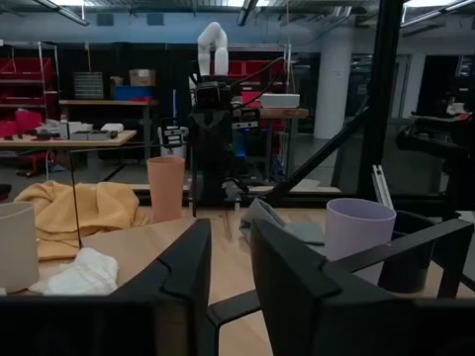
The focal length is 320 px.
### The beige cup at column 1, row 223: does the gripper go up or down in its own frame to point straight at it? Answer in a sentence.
To aim directly at the beige cup at column 1, row 223, the end effector must shift, in its own frame, down.

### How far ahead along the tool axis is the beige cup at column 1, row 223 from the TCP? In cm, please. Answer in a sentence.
The forward offset of the beige cup at column 1, row 223 from the gripper's fingertips along the gripper's pointing direction is 26 cm.

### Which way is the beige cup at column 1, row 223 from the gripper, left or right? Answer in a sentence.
The beige cup at column 1, row 223 is positioned to the gripper's left.

